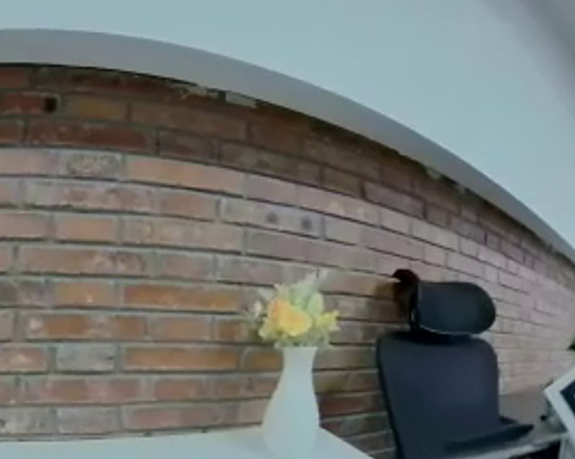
Prompt: Please report the distance between the lens and the point at (x=11, y=182). Reply in plain English.
Response: The estimated depth of the point at (x=11, y=182) from the camera is 0.48 m.

Prompt: Please report the distance between the lens and the point at (x=57, y=302). Reply in plain English.
Response: The estimated depth of the point at (x=57, y=302) from the camera is 0.47 m.

Prompt: Please report the distance between the lens and the point at (x=141, y=436). Reply in plain English.
Response: The estimated depth of the point at (x=141, y=436) from the camera is 0.49 m.

Prompt: Please report the distance between the lens and the point at (x=147, y=281). Reply in plain English.
Response: The estimated depth of the point at (x=147, y=281) from the camera is 0.56 m.

